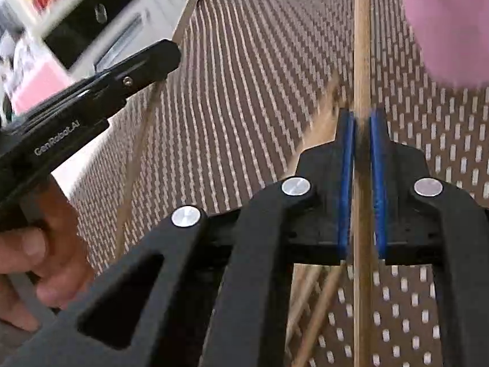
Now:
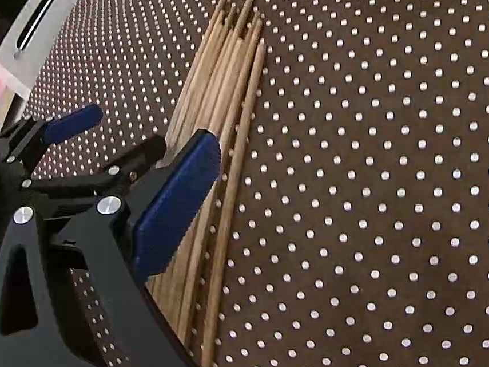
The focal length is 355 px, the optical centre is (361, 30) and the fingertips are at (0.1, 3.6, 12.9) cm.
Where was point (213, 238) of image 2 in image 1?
[307, 318]
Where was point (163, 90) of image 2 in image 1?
[265, 170]
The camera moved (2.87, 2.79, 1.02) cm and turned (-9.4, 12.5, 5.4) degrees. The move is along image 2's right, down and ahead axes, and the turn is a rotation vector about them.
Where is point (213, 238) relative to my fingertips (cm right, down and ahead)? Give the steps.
Same point in image 1: (307, 318)
Lens distortion: too large to triangulate
Depth by eye ≈ 15.8 cm
Right of the camera ≈ -8.2 cm
Down from the camera ≈ 11.4 cm
From the fingertips = (right, down, depth) − fingertips = (-8.2, 11.4, 15.8) − (0.1, 3.6, 12.9) = (-8.3, 7.8, 2.9) cm
Between the fingers? no
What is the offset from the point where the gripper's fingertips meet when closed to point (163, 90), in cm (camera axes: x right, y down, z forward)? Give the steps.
Same point in image 1: (265, 170)
Lens distortion: too large to triangulate
Depth by eye ≈ 23.9 cm
Right of the camera ≈ -15.3 cm
Down from the camera ≈ 4.6 cm
From the fingertips = (right, down, depth) − fingertips = (-15.3, 4.6, 23.9) − (0.1, 3.6, 12.9) = (-15.4, 1.0, 11.0) cm
Between the fingers? no
